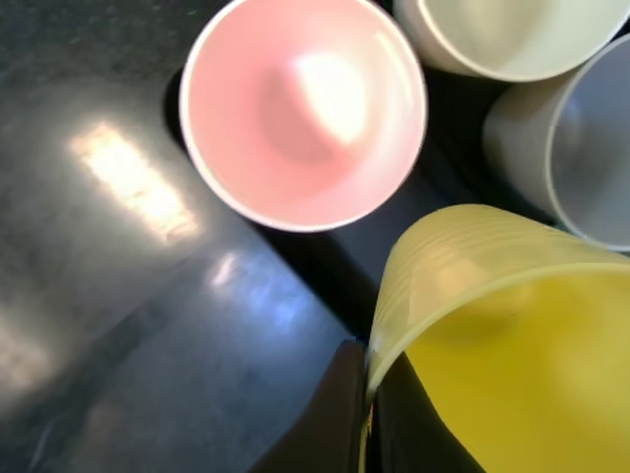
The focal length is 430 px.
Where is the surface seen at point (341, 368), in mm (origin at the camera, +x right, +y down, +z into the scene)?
(6, 26, 84)

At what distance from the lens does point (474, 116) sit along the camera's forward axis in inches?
8.64

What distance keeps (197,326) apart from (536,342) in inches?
7.10

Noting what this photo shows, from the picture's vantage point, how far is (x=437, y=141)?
22.3 cm

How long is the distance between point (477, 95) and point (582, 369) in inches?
5.93

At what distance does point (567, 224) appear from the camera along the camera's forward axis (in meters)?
0.15

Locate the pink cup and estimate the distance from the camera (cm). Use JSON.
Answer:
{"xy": [303, 112], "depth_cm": 21.5}

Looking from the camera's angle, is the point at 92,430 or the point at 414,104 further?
the point at 92,430

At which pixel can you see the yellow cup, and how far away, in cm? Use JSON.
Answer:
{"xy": [553, 355], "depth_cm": 12.7}

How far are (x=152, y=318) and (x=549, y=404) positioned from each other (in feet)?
0.67

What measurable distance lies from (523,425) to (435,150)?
0.14m

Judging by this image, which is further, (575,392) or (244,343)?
(244,343)

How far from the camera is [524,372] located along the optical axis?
0.13 meters

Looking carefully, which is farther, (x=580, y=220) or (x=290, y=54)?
(x=290, y=54)

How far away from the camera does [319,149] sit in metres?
0.22

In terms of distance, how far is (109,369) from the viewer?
25.3 cm

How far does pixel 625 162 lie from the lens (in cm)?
17.6

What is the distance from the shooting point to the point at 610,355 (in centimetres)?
10.9

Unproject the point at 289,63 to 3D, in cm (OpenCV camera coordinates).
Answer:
(-1.2, -8.4, 20.8)
